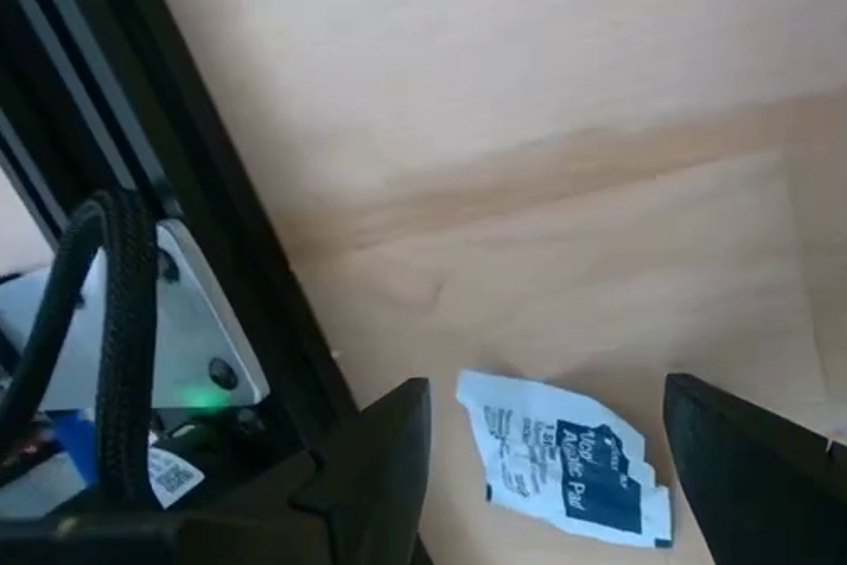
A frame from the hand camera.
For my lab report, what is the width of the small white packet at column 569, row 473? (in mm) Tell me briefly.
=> It measures about 48 mm.
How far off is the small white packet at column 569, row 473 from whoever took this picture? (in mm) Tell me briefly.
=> It's roughly 131 mm from the lens.
